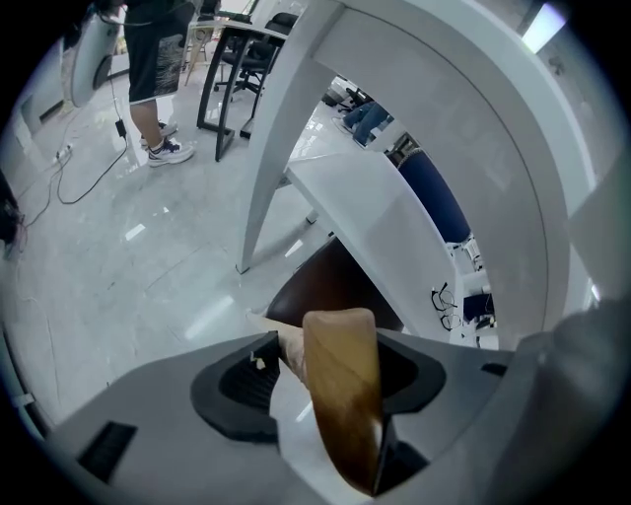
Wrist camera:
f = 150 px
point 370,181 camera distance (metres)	0.302
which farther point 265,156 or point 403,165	point 403,165
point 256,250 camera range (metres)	0.698
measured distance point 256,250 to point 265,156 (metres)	0.609
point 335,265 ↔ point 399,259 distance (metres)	0.158
